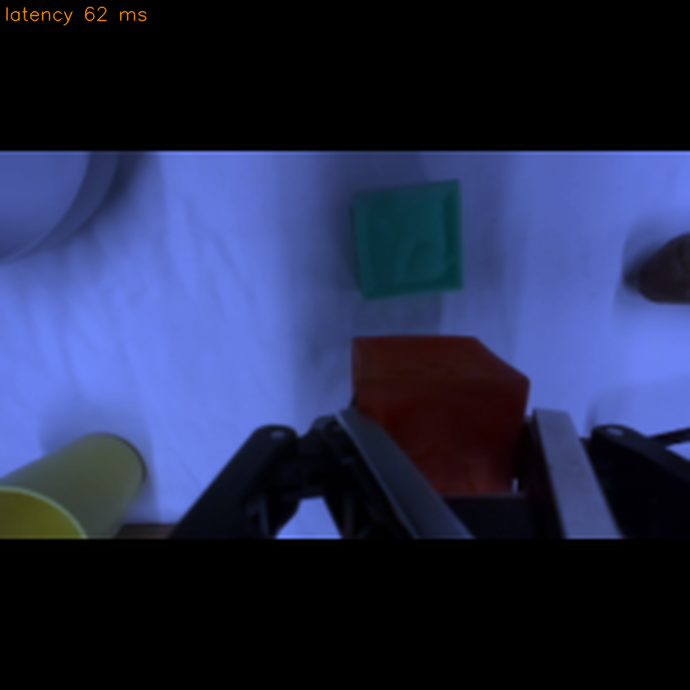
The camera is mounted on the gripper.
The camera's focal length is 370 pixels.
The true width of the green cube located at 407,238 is 55 millimeters.
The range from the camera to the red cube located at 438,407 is 114 millimeters.
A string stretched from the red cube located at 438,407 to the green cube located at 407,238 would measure 106 millimeters.
